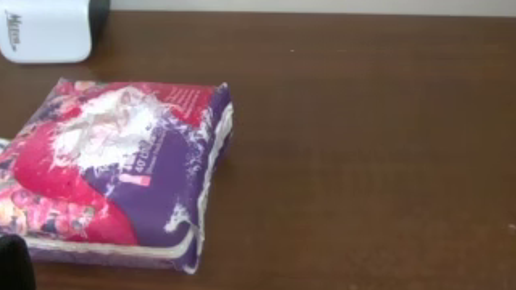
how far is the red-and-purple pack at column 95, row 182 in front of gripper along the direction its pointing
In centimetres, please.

15.5cm

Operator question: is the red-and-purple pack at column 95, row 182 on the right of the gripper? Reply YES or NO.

NO

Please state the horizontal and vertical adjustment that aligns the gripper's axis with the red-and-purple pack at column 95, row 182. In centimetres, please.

left by 10.4cm, down by 9.6cm

